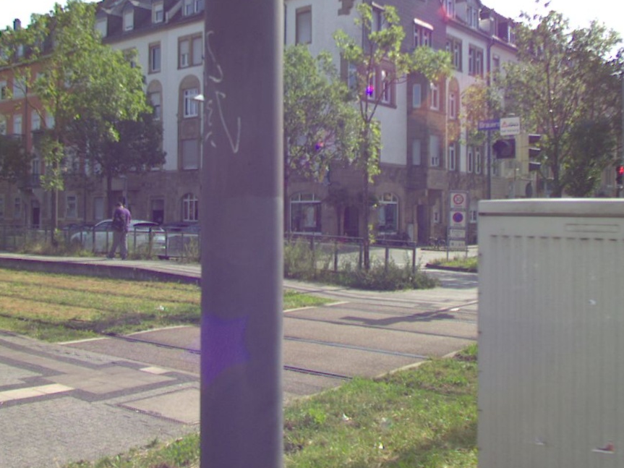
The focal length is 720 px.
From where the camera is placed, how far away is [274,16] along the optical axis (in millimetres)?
2650

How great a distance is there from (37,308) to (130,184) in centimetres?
4103

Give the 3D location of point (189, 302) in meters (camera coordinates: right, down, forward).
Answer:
(-2.21, 1.20, 12.90)

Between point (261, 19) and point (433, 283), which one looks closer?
point (261, 19)

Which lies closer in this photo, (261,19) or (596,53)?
(261,19)

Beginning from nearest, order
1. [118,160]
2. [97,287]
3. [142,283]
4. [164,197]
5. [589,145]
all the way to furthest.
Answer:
[97,287] → [142,283] → [589,145] → [118,160] → [164,197]

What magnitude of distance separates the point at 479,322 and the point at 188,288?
6.77 metres

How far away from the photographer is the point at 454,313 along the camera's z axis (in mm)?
12260

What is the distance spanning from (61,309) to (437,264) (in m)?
17.5

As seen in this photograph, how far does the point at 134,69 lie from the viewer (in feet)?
76.7

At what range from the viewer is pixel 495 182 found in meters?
56.3

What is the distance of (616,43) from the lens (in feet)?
80.4

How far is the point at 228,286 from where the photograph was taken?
50.2 ft

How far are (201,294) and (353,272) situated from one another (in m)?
3.59

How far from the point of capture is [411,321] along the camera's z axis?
11.2 meters

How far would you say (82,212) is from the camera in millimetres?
56436

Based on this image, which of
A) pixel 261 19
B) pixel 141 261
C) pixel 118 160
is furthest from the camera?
pixel 118 160

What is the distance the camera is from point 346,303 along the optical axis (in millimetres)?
13631

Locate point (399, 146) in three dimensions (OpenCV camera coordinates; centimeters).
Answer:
(534, -527, 4483)

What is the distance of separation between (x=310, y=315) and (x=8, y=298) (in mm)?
6254

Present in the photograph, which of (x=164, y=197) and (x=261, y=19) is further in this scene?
(x=164, y=197)

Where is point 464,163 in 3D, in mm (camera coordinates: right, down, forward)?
(10712, -4852, 52033)

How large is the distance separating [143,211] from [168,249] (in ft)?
95.8
